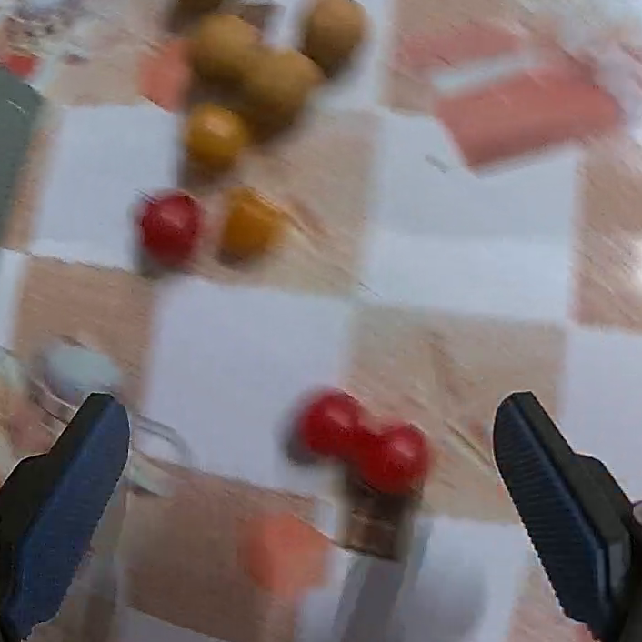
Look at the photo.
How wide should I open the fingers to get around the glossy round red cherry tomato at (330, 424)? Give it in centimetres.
1.8
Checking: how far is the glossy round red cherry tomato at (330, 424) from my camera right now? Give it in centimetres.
15.3
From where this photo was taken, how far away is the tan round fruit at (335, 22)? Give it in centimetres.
17.0
